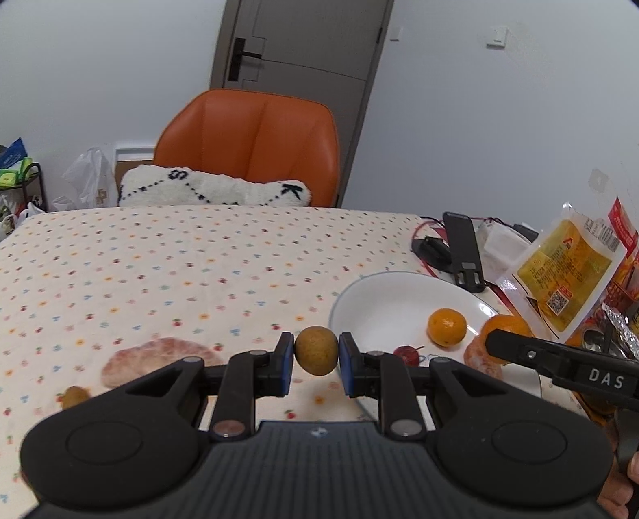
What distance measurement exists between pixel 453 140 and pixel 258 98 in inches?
30.19

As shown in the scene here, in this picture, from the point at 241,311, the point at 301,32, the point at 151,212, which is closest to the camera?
the point at 241,311

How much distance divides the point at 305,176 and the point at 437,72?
912 millimetres

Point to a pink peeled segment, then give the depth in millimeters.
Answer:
[159,356], 184 millimeters

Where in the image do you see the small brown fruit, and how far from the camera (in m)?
[316,351], 0.141 m

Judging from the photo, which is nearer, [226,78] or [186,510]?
[186,510]

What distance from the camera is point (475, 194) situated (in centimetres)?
97.2

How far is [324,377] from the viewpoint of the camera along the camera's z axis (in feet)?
0.750

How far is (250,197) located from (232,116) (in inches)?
9.56

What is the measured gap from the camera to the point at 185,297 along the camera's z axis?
26.8cm

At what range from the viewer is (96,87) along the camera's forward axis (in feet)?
3.416

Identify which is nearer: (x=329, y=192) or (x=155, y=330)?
(x=155, y=330)

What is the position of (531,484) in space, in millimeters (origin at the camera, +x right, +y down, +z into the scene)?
(39, 41, 33)

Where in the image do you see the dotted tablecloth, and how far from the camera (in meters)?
(159,265), 0.297 meters

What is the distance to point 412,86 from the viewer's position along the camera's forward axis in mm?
1229

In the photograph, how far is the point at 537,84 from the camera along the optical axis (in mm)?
652

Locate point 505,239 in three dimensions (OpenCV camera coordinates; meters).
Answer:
(0.278, -0.032, 0.390)

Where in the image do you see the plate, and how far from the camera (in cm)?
[378,297], 28.6 cm

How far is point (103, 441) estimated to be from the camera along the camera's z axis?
0.142ft

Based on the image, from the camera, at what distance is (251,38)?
47.08 inches

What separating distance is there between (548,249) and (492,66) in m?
0.872
